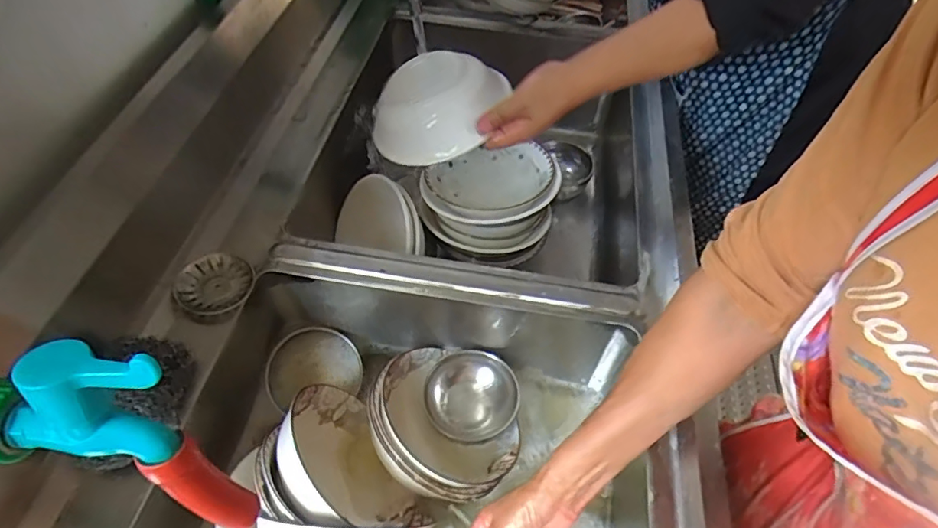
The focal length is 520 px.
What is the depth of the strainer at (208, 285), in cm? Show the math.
Endpoints: (172, 284), (254, 284)
Actual span ≈ 8.3 cm
Span in the image = 254 - 172 = 82 px
Depth = focal length · actual span / span in the image = 520 · 8.3 / 82 = 52.6 cm
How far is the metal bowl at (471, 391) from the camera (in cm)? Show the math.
Endpoints: (423, 395), (519, 395)
Actual span ≈ 11.2 cm
Span in the image = 519 - 423 = 96 px
Depth = focal length · actual span / span in the image = 520 · 11.2 / 96 = 60.7 cm
